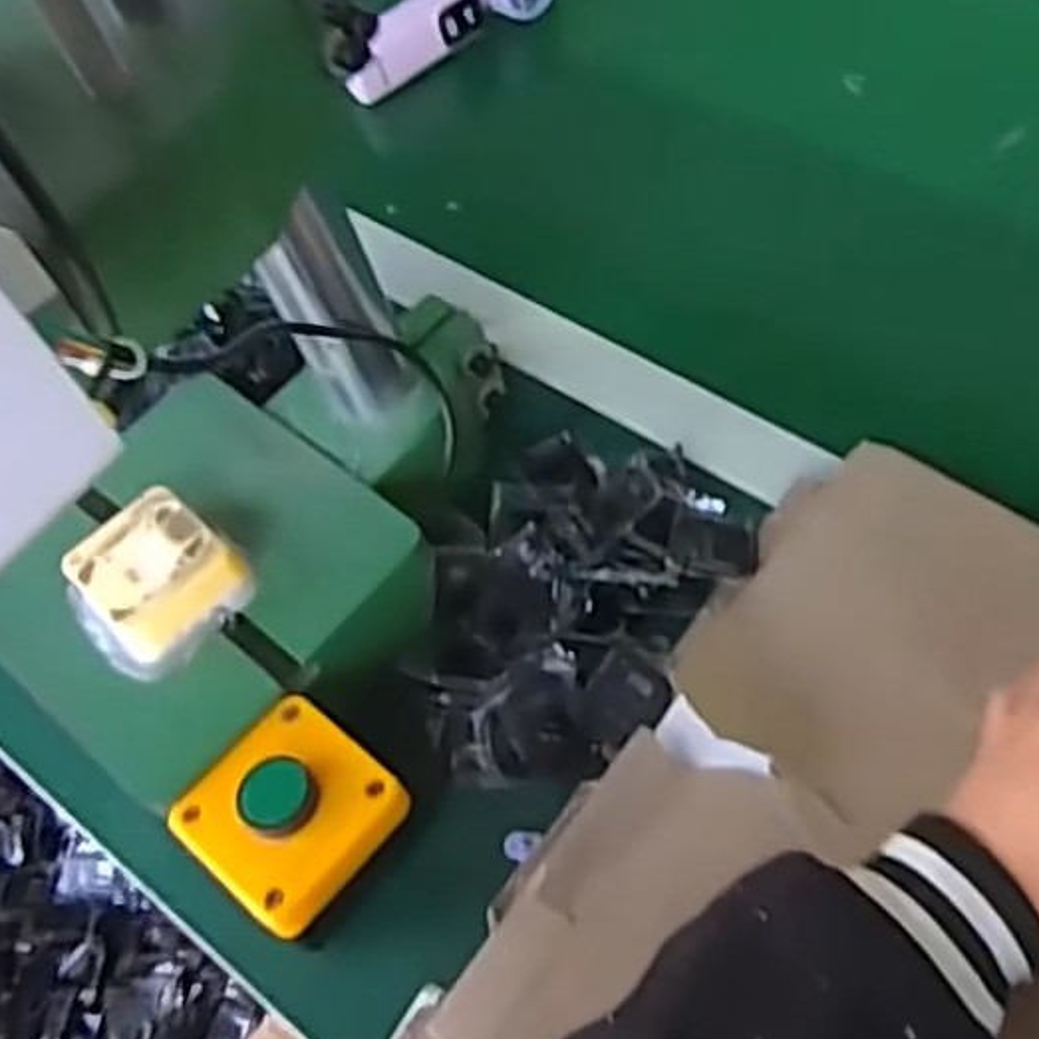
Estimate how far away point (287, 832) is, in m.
0.43
